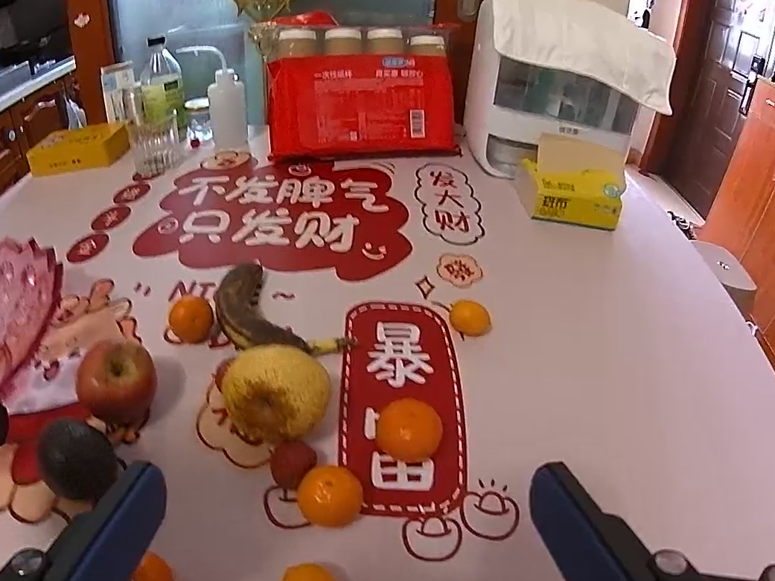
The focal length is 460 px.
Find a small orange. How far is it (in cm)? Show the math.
Pixel: (327, 492)
Edge pixels: (296, 496), (362, 496)
Size in the image = 362 - 296 = 66 px
True size ~ 4.0 cm
Depth = focal length * true size / size in the image = 460 * 4.0 / 66 = 27.9 cm
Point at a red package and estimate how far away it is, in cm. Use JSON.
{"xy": [331, 106], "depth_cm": 59.2}
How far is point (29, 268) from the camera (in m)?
0.38
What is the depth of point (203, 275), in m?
0.45
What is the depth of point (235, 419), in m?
0.29
